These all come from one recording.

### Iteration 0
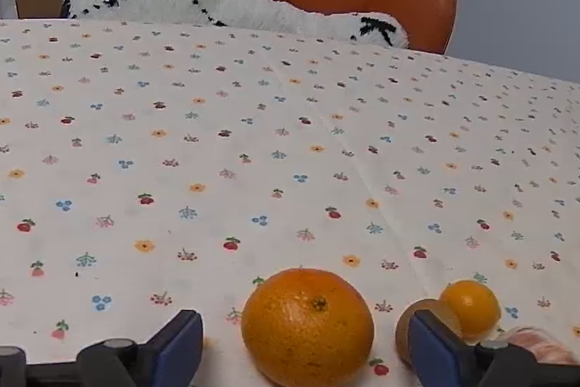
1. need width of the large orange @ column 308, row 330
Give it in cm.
4.2

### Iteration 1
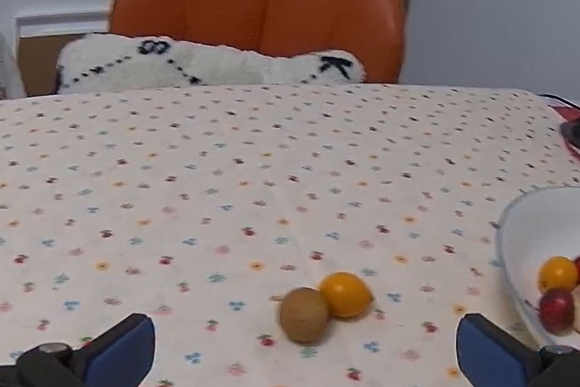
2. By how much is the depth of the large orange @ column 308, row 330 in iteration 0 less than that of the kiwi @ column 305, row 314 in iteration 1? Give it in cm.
9.2
